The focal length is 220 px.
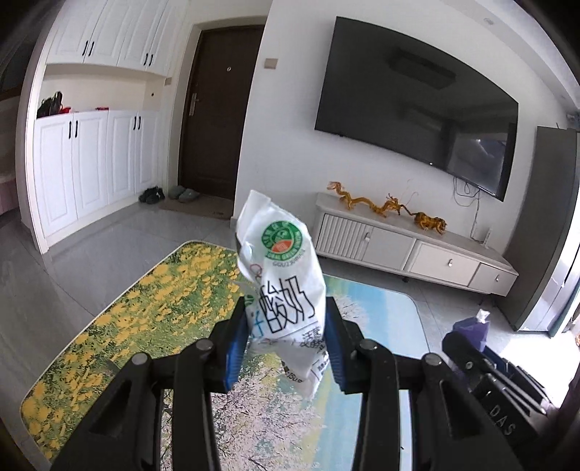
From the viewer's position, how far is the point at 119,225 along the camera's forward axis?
1.464 meters

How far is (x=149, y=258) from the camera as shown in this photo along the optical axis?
1189 millimetres

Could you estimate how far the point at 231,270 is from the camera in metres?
0.462

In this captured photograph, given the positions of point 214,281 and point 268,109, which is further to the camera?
point 268,109

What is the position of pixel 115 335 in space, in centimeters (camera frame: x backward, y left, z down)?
(-24.8, 26.7, 14.2)

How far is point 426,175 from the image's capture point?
1240 millimetres

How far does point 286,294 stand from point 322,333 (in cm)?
2.5

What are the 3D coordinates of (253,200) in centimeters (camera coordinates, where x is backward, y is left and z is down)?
(-10.1, 1.5, -2.0)

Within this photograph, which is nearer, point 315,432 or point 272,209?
point 272,209

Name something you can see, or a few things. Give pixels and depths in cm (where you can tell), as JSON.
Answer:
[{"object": "purple wrapper", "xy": [471, 328]}, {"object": "white yogurt pouch", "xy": [281, 268], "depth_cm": 9.1}]

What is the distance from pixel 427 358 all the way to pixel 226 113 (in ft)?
7.671

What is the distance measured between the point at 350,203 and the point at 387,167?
376 mm

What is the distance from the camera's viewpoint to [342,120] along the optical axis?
3.812 feet

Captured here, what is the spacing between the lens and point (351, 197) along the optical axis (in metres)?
1.394

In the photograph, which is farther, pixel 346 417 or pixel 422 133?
pixel 422 133

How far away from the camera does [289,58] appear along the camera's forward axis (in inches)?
42.99

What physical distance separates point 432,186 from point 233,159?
178.1 centimetres

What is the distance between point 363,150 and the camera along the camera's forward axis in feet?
4.136
